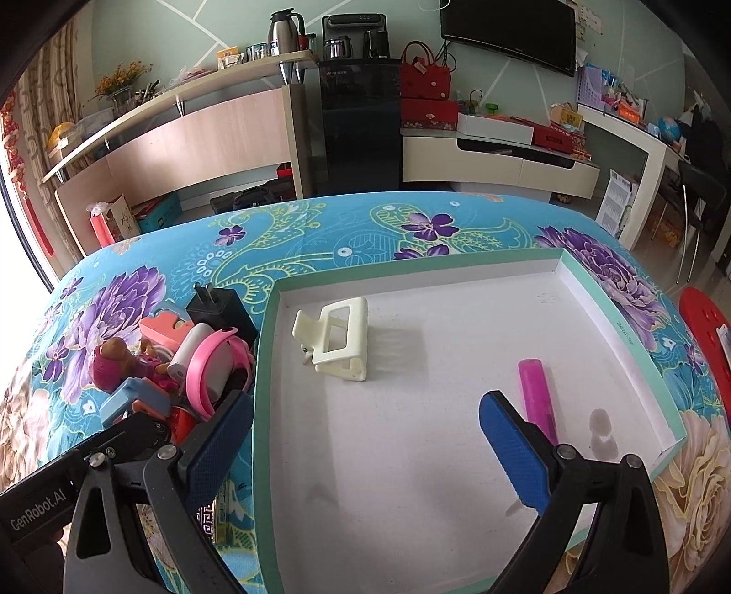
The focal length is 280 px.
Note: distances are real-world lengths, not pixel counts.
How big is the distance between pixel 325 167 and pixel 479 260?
130.3cm

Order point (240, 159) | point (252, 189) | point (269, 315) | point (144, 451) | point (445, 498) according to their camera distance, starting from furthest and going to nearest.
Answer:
point (240, 159)
point (252, 189)
point (269, 315)
point (445, 498)
point (144, 451)

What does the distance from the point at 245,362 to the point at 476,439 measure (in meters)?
0.17

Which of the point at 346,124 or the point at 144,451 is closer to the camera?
the point at 144,451

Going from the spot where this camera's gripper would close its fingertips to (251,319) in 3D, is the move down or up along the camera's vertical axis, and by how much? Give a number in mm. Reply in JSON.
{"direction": "up", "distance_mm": 33}

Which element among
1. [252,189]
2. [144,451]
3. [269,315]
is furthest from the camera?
[252,189]

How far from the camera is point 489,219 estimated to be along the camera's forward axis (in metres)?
0.32

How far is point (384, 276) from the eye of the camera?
9.15 inches

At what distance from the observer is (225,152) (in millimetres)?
1108

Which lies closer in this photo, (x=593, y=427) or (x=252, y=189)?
(x=593, y=427)

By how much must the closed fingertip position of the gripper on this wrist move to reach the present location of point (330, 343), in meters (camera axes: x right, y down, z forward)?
(-0.024, -0.017, 0.059)

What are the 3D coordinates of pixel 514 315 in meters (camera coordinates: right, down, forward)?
(0.129, 0.000, 0.216)

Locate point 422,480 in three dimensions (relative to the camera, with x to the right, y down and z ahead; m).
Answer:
(0.033, 0.095, 0.137)

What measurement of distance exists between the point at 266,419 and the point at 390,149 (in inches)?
47.66

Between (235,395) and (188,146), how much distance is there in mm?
1532

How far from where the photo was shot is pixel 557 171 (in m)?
1.14

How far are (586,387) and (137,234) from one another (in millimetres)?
1735

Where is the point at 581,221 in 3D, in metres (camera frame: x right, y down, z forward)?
(0.356, -0.152, 0.338)

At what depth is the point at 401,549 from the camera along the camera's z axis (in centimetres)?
11.0

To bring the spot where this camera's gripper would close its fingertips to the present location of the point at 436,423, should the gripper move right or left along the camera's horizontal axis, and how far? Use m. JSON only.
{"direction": "right", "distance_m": 0.044}

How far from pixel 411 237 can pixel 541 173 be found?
4.679ft

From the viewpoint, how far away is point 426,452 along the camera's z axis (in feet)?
0.49

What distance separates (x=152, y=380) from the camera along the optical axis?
15.0 centimetres

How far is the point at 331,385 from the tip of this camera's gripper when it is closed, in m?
0.06

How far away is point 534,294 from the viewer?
0.756 feet

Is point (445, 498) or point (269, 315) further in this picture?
point (269, 315)

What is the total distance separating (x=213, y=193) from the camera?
1.40 metres
